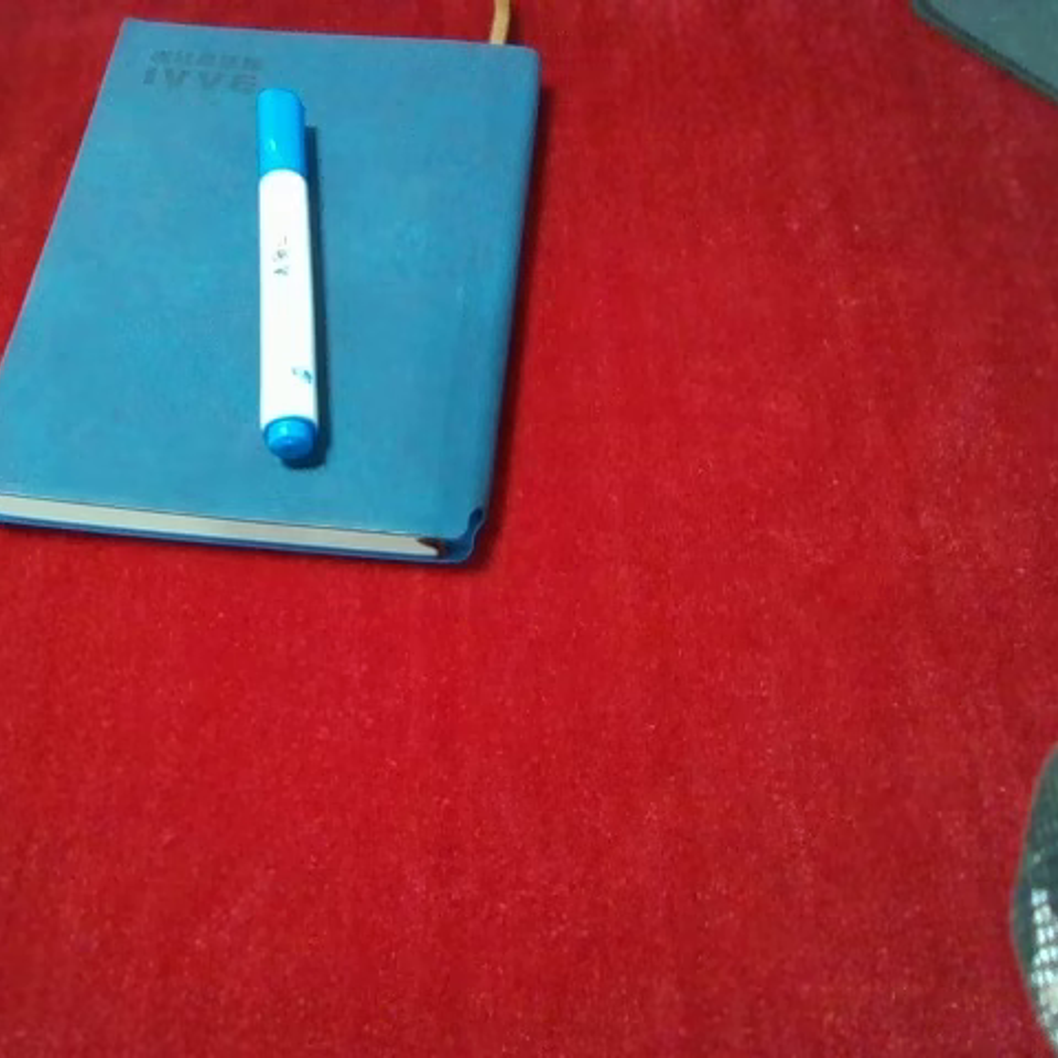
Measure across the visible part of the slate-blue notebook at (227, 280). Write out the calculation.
Physical size ~ 15.0 cm
Opposite edges: (40, 262), (510, 309)
Apparent size = sqrt((510 - 40)**2 + (309 - 262)**2) = 472 px
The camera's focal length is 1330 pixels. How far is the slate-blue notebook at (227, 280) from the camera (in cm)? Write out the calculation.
Distance = focal length * physical size / apparent size = 1330 * 15.0 / 472 = 42.3 cm
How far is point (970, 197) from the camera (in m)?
0.453
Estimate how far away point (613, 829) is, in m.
0.341
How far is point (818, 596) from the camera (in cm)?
37.5
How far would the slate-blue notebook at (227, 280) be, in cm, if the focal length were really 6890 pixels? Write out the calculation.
Distance = focal length * physical size / apparent size = 6890 * 15.0 / 472 = 219.0 cm
